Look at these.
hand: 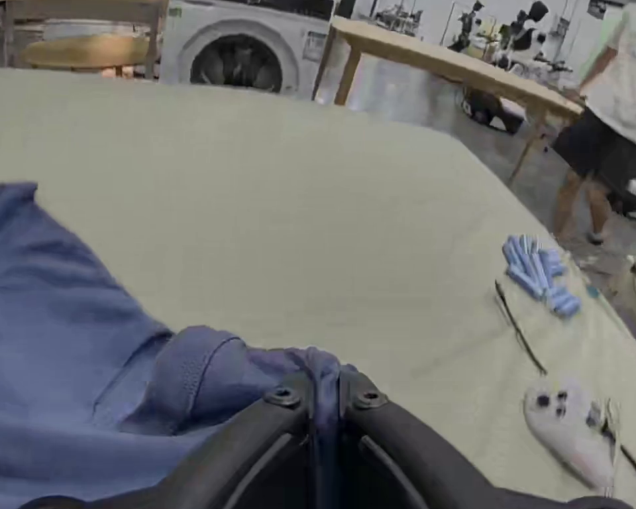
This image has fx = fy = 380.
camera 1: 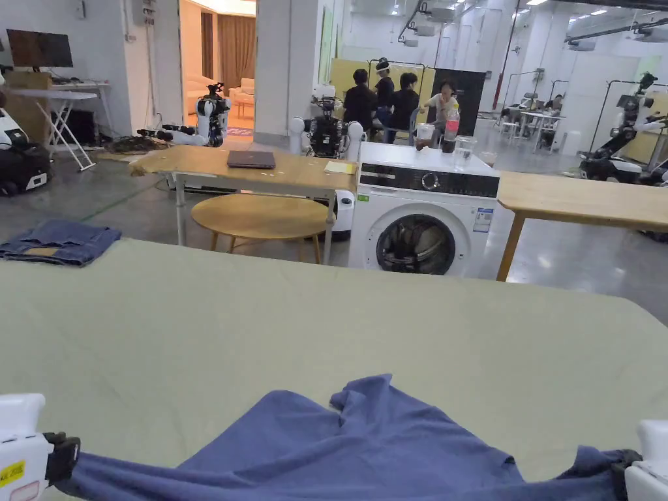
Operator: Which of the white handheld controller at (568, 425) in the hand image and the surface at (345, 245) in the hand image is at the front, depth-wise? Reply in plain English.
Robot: Looking at the white handheld controller at (568, 425) in the hand image and the surface at (345, 245) in the hand image, what sits nearer the lens is the white handheld controller at (568, 425) in the hand image.
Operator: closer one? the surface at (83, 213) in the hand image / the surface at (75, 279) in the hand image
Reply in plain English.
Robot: Out of the surface at (83, 213) in the hand image and the surface at (75, 279) in the hand image, closest to the camera is the surface at (75, 279) in the hand image.
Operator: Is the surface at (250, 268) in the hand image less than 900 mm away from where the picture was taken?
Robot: Yes.
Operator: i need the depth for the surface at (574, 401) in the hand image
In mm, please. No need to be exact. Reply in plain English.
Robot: The picture puts the surface at (574, 401) in the hand image at a depth of 288 mm.
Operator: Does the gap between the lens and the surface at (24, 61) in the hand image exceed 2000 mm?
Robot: No.
